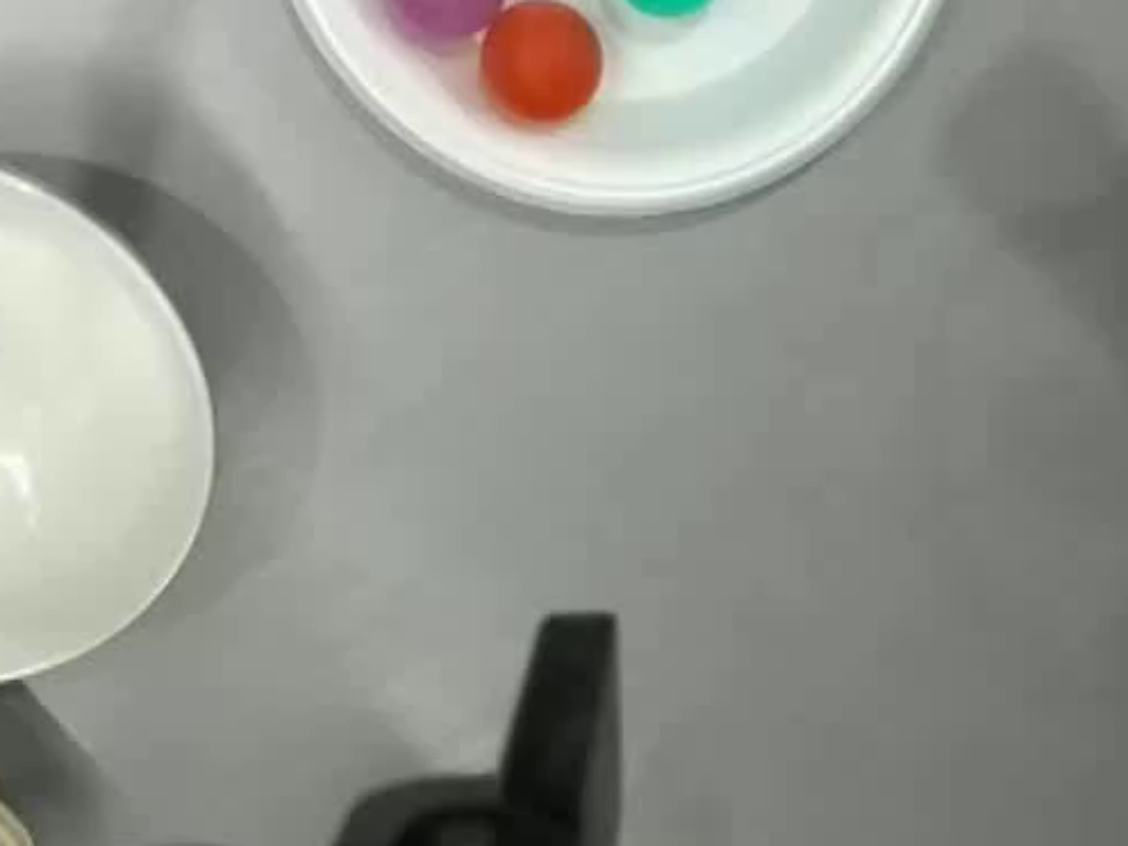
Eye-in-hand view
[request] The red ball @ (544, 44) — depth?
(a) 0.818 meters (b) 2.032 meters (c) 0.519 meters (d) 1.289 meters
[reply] (c)
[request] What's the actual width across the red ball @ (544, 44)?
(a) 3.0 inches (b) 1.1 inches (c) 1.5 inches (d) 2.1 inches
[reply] (c)
